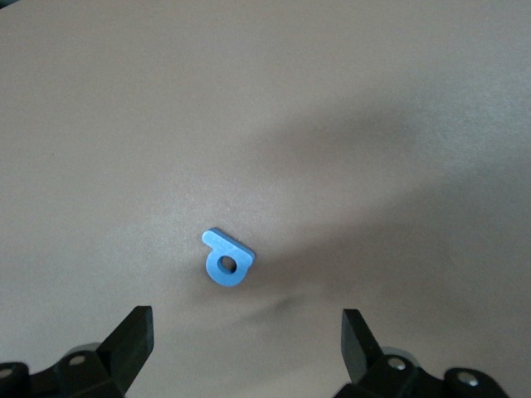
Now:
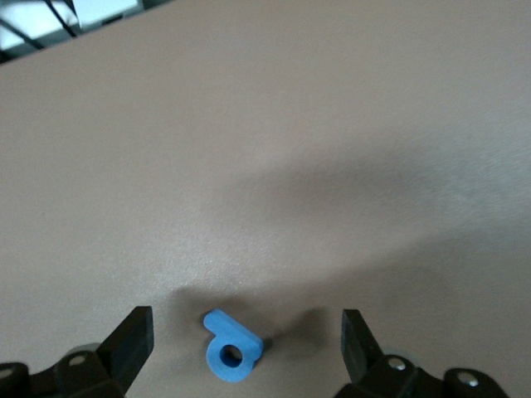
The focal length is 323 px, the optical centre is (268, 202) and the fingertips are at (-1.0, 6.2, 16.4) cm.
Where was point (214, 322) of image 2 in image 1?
[211, 238]
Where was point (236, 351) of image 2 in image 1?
[231, 260]
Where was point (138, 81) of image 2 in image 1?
[127, 26]
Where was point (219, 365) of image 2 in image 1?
[217, 272]
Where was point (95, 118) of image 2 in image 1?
[90, 64]
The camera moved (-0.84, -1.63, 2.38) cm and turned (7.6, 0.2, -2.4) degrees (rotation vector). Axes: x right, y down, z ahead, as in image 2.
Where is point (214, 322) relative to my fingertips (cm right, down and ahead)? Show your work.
Same point in image 1: (211, 238)
Lens distortion: small
With the camera's turn undone = (211, 238) rotated by (-7.6, -0.2, 2.4) degrees = (206, 280)
Disparity in y = 280 − 322 = -42 px
Pixels from centre = 280 − 202 = 78 px
Depth = (focal length × move down − pixels from centre × move ahead) ÷ disparity = (323 × (-1.63) − 78 × 2.38) ÷ (-42) = (-526.49 − 185.64) ÷ (-42) = -712.13 ÷ (-42) = 17.0 cm
Right of the camera = (x − centre x) × depth ÷ focal length = (214 − 268) × 17.0 ÷ 323 = -2.8 cm
Down from the camera = (y − centre y) × depth ÷ focal length = (322 − 202) × 17.0 ÷ 323 = 6.3 cm
From the fingertips = (right, down, depth) − fingertips = (-2.8, 6.3, 17.0) − (-1.0, 6.2, 16.4) = (-1.8, 0.1, 0.6) cm
Between the fingers? maybe
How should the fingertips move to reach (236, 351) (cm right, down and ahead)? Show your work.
Same point in image 1: (231, 260)
Lens distortion: small
With the camera's turn undone = (231, 260) rotated by (-7.6, -0.2, 2.4) degrees = (225, 304)
Disparity in y = 304 − 351 = -47 px
Pixels from centre = 304 − 202 = 102 px
Depth = (focal length × move down − pixels from centre × move ahead) ÷ disparity = (323 × (-1.63) − 102 × 2.38) ÷ (-47) = (-526.49 − 242.76) ÷ (-47) = -769.25 ÷ (-47) = 16.4 cm
Right of the camera = (x − centre x) × depth ÷ focal length = (236 − 268) × 16.4 ÷ 323 = -1.6 cm
Down from the camera = (y − centre y) × depth ÷ focal length = (351 − 202) × 16.4 ÷ 323 = 7.6 cm
From the fingertips = (right, down, depth) − fingertips = (-1.6, 7.6, 16.4) − (-1.0, 6.2, 16.4) = (-0.6, 1.4, 0.0) cm
Between the fingers? maybe
